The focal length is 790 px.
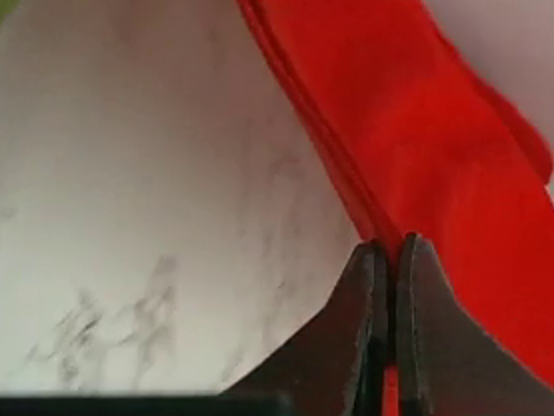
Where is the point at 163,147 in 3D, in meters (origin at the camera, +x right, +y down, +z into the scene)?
(-0.050, -0.028, 0.367)

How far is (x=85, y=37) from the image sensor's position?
0.329 metres

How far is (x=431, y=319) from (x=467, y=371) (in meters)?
0.017

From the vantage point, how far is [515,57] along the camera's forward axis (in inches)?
21.15

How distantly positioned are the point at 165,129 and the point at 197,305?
8.8cm

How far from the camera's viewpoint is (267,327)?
0.436 meters

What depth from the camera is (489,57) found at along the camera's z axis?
1.801 ft

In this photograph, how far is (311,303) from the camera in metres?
0.467

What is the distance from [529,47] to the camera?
519 millimetres

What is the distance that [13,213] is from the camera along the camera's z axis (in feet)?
1.027

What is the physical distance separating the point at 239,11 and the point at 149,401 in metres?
0.376

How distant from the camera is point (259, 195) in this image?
1.385ft

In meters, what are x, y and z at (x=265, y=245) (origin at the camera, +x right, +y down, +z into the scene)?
(-0.005, 0.019, 0.430)

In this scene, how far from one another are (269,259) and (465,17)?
21.7 cm

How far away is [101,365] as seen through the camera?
0.352 meters

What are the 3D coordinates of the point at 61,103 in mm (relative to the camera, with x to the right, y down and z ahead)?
(-84, -42, 324)
